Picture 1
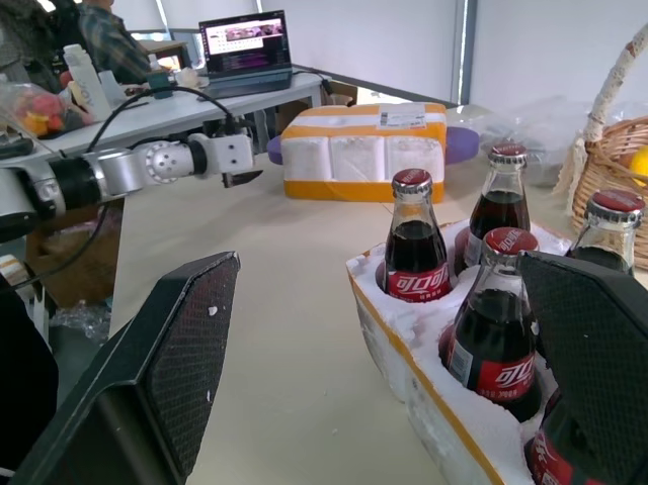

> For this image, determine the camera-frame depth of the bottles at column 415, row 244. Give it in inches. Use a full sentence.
The camera sees the bottles at column 415, row 244 at a depth of 11.5in.
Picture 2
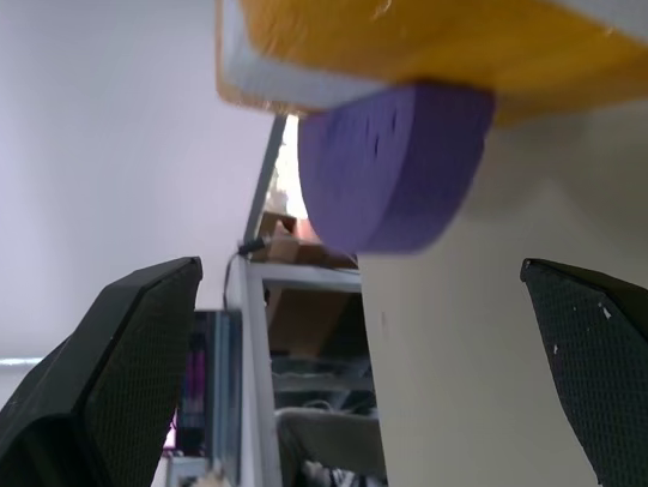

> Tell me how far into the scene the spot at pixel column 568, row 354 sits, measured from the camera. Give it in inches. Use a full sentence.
The camera's distance to the spot at pixel column 568, row 354 comes out to 3.4in.
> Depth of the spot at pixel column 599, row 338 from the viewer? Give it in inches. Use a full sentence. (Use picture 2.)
The camera sees the spot at pixel column 599, row 338 at a depth of 3.0in.
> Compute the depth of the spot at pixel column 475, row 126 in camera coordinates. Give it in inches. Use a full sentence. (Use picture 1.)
The photo places the spot at pixel column 475, row 126 at a depth of 26.2in.
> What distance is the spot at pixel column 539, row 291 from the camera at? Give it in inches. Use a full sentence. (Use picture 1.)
As far as I can tell, the spot at pixel column 539, row 291 is 3.6in from the camera.
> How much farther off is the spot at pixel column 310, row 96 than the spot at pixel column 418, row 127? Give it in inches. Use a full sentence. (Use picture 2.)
Behind the spot at pixel column 418, row 127, at a greater camera distance, sits the spot at pixel column 310, row 96, by 1.3in.
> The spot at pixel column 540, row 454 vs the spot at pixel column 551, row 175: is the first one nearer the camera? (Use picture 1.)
yes
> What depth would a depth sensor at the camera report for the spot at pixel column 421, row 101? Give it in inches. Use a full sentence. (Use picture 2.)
Relative to the camera, the spot at pixel column 421, row 101 sits at a depth of 4.6in.
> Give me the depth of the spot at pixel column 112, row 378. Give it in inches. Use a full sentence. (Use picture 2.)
The estimated depth of the spot at pixel column 112, row 378 from the camera is 2.5in.
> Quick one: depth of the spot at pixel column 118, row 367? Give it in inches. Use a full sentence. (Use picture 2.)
The spot at pixel column 118, row 367 sits 2.5in from the camera.
